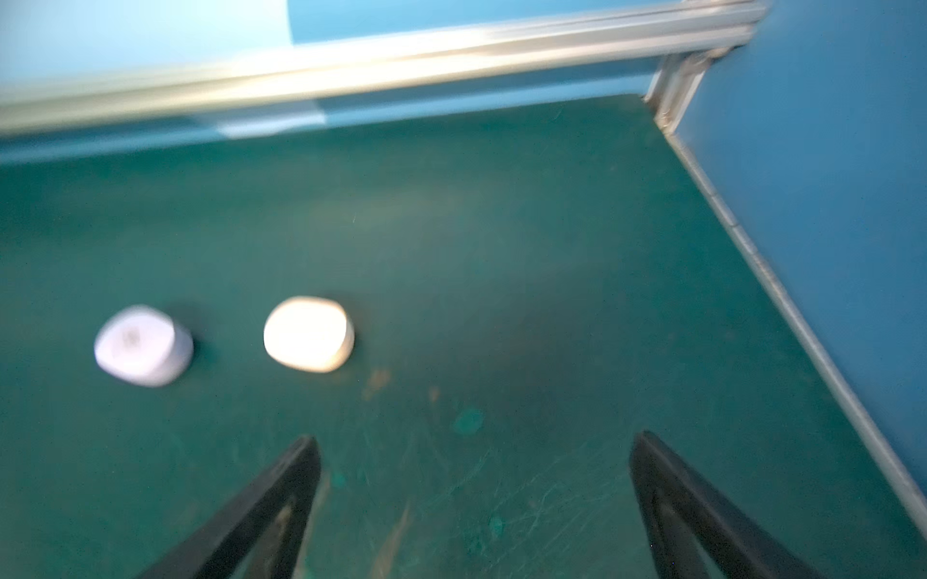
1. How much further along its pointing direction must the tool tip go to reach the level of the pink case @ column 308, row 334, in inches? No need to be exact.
about 5 inches
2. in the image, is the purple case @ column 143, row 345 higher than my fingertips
yes
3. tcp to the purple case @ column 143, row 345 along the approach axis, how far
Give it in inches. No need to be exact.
about 5 inches
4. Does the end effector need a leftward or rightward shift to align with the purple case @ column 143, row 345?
left
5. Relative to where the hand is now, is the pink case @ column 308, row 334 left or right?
left
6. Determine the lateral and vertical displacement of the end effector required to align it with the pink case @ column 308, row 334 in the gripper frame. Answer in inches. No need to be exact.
4 inches left, then 2 inches down
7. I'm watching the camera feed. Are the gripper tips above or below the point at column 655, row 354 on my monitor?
below
